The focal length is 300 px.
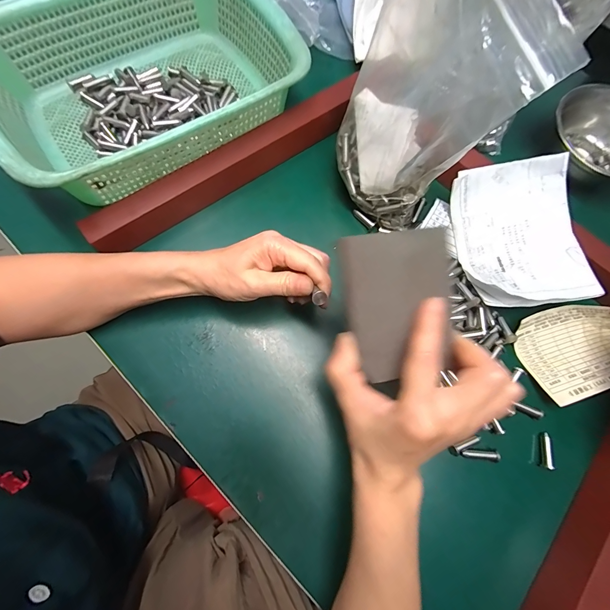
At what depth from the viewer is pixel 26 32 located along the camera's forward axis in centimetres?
30.0

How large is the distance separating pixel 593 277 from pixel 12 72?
23.67 inches

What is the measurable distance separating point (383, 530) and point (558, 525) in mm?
184

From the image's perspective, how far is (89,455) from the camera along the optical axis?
13.28 inches

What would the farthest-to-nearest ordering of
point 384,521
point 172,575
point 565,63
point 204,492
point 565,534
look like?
point 204,492 → point 565,534 → point 172,575 → point 384,521 → point 565,63

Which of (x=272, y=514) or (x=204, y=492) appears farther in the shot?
(x=204, y=492)

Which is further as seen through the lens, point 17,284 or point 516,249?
point 516,249

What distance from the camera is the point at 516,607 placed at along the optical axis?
0.242m

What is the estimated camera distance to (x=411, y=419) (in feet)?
0.577

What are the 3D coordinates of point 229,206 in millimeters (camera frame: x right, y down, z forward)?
(-85, -111, 340)

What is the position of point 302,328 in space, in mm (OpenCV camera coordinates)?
(-3, 23, 297)

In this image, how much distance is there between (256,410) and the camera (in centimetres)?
27.3

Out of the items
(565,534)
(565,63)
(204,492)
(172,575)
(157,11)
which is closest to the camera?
(565,63)

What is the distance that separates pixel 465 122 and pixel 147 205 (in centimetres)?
26.7

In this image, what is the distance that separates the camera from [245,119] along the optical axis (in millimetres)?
309

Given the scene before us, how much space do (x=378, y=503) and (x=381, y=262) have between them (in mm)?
163

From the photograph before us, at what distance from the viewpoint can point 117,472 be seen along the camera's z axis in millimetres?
335

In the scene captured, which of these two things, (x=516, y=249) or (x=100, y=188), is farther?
(x=516, y=249)

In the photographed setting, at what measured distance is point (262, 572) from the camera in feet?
0.694

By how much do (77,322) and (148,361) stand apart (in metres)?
0.066

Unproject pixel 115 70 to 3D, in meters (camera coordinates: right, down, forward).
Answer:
(-0.223, -0.274, 0.354)

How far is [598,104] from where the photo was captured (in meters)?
0.344
